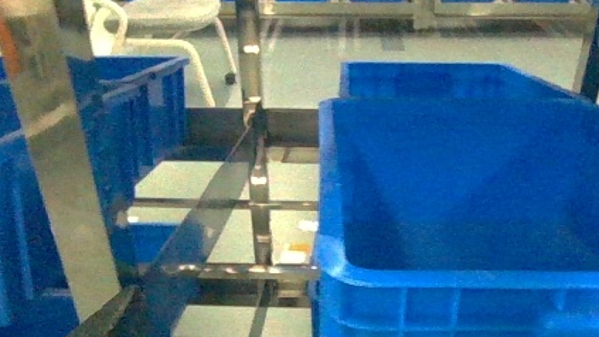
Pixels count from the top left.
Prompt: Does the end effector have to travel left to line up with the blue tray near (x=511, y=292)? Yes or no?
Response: No

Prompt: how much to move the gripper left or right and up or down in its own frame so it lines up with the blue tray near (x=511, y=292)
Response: Right by 7.7 cm and down by 12.2 cm

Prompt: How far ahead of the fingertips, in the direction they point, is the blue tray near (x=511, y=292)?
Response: 13.9 cm

